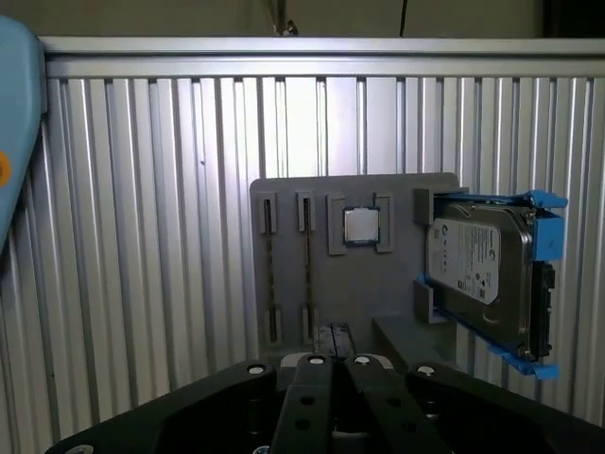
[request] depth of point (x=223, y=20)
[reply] Roughly 0.997 meters.
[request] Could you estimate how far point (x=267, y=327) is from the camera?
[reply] Roughly 0.361 meters.
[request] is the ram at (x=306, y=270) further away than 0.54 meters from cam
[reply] No.
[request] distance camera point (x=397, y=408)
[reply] Roughly 0.087 meters.
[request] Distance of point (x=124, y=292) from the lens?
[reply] Roughly 0.366 meters.
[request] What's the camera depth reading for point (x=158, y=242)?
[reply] Roughly 0.364 meters.
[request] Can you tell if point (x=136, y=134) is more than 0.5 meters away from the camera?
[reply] No.
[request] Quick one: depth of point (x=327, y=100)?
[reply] Roughly 0.361 meters.
